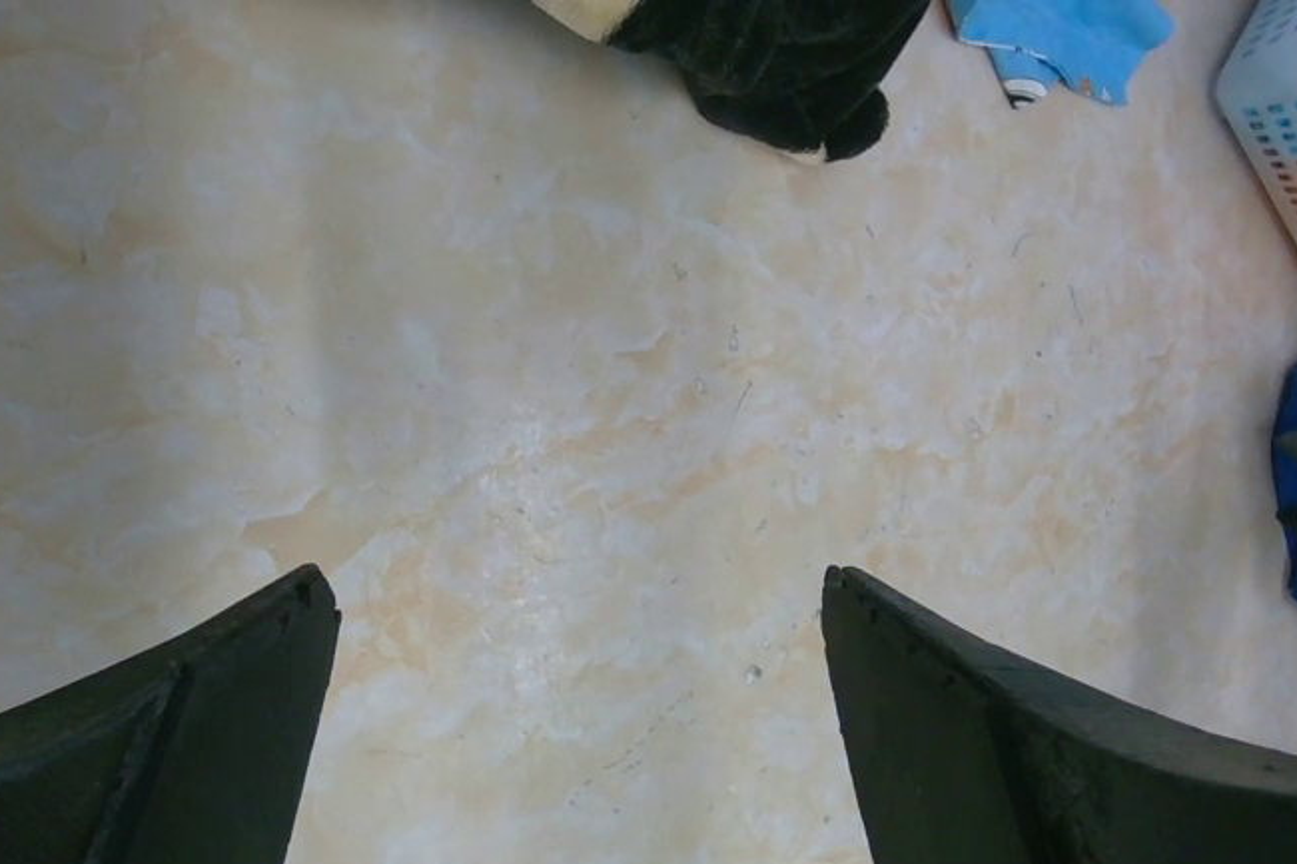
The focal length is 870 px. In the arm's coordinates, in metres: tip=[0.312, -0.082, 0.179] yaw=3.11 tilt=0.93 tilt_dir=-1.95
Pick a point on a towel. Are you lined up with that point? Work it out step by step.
Towel: pixel (1076, 40)
Going straight down, the gripper lands at: (380, 526)
Error right in the picture ≈ 0.345 m
Error up in the picture ≈ 0.237 m
Picture right, in the arm's axes = (cos(yaw), sin(yaw)) = (cos(3.11), sin(3.11)) = (-1.000, 0.032)
Picture up, in the arm's axes = (-sin(yaw), cos(yaw)) = (-0.032, -1.000)
Move = error right × picture right + error up × picture up = 0.345 × (-1.000, 0.032) + 0.237 × (-0.032, -1.000) = (-0.353, -0.226) m
New position = tip + move = (0.312, -0.082) + (-0.353, -0.226) = (-0.041, -0.308) m
Distance to move = √((-0.353)² + (-0.226)²) = 0.419 m
Lined up (within 0.02 m)? 0.419 ≥ 0.02, so no
